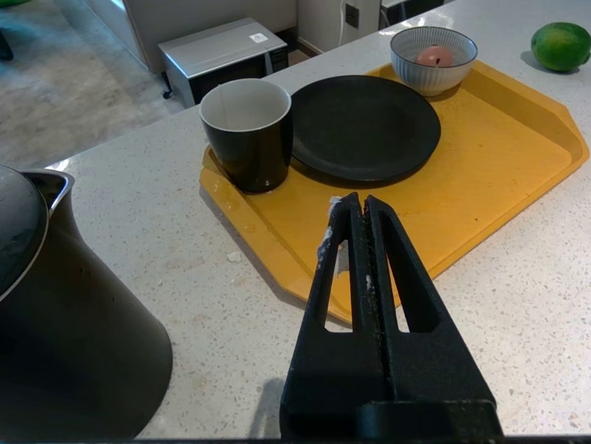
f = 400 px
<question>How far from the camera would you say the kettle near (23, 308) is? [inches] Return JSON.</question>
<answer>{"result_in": 7.8}</answer>
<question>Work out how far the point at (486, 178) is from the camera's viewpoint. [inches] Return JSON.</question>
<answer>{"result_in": 17.8}</answer>
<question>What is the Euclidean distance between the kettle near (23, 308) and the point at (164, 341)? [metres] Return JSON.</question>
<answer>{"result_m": 0.155}</answer>
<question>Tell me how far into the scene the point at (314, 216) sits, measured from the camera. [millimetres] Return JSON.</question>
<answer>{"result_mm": 432}</answer>
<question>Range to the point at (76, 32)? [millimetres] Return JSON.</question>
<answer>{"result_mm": 2531}</answer>
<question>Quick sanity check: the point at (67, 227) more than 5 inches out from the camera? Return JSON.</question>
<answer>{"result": true}</answer>
